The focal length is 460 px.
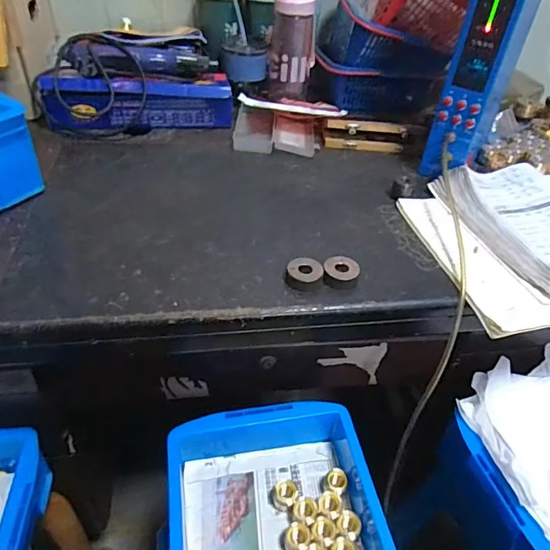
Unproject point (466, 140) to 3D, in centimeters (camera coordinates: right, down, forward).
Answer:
(27.8, -19.5, 65.6)

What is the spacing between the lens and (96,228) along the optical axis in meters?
0.565

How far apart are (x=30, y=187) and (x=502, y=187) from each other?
65.6 cm

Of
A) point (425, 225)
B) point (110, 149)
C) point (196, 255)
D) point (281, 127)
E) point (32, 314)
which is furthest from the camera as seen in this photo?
point (281, 127)

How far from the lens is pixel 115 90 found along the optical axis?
2.308ft

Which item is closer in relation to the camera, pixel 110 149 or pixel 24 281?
pixel 24 281

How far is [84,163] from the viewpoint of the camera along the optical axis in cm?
67.9

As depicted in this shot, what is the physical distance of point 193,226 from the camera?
0.576 m

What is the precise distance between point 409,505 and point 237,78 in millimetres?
838

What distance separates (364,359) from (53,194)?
1.576ft

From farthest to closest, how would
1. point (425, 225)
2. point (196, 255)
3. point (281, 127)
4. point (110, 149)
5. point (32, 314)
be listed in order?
point (281, 127) > point (110, 149) > point (425, 225) > point (196, 255) > point (32, 314)

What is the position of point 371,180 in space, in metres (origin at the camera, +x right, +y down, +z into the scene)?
(0.149, -0.144, 0.698)

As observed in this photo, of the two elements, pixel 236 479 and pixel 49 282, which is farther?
pixel 236 479

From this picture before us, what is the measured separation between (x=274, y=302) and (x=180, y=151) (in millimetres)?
349

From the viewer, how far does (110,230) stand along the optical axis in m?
0.564

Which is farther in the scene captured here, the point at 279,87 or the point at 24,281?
the point at 279,87

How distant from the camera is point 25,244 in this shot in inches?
20.79

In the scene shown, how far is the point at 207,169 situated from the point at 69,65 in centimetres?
27.0

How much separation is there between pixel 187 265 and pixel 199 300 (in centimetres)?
5.7

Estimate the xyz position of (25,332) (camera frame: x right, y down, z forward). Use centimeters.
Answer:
(-23.3, 5.4, 44.3)

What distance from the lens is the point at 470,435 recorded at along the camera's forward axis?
2.006 feet

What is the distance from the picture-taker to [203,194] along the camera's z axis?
2.102 feet

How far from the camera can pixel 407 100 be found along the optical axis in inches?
35.12
